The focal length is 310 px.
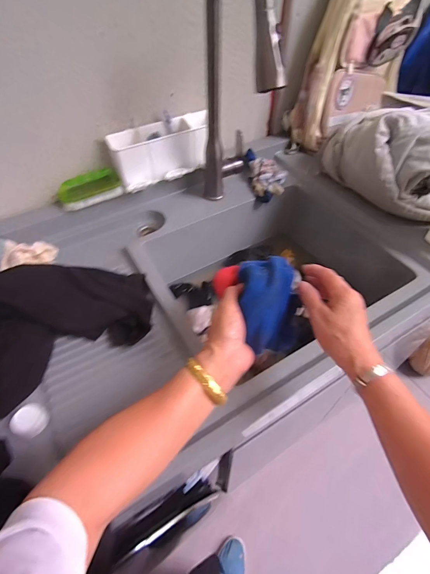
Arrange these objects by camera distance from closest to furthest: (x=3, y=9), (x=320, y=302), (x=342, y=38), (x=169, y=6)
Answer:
(x=320, y=302) → (x=3, y=9) → (x=169, y=6) → (x=342, y=38)

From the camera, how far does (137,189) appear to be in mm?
717

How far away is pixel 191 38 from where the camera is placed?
0.65 meters

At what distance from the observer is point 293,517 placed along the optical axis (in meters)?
1.12

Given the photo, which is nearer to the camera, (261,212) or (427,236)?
(427,236)

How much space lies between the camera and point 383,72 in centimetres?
88.3

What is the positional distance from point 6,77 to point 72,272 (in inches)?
14.89

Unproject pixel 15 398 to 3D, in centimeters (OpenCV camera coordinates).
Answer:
(-30.1, 16.9, 46.5)

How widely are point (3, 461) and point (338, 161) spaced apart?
858 millimetres

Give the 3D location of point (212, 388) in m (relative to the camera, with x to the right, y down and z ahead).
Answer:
(-0.003, 0.112, 0.340)

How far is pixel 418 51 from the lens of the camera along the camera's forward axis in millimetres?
909

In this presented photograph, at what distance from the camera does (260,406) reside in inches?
17.79

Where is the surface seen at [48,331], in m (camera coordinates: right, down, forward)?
(-0.276, 0.074, 0.510)

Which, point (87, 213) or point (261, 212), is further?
point (261, 212)

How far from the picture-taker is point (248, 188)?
808 mm

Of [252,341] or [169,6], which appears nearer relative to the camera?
[252,341]

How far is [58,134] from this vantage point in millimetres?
685

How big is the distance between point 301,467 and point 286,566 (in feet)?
1.00

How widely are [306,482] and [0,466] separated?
109.7 cm

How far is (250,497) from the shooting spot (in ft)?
3.73

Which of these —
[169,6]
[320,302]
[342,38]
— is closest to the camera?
[320,302]

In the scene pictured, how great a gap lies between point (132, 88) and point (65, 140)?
0.19 metres

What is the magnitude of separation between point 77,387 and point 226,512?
928mm
